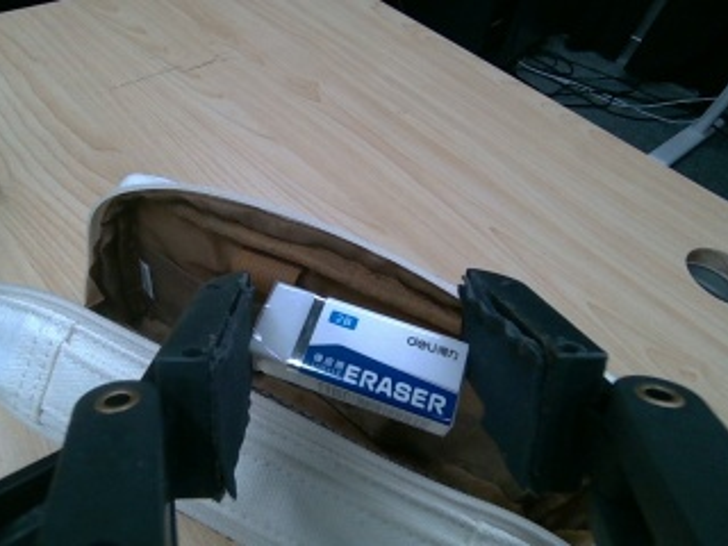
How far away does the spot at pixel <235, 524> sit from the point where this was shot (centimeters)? approximately 12.1 centimeters
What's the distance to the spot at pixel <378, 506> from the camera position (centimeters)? approximately 11.8 centimeters
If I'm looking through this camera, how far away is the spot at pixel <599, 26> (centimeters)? approximately 200.2 centimeters
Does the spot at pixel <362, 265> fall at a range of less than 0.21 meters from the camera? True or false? true
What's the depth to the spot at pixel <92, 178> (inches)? approximately 11.8 inches
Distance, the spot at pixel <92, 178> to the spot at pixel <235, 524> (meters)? approximately 0.260 meters
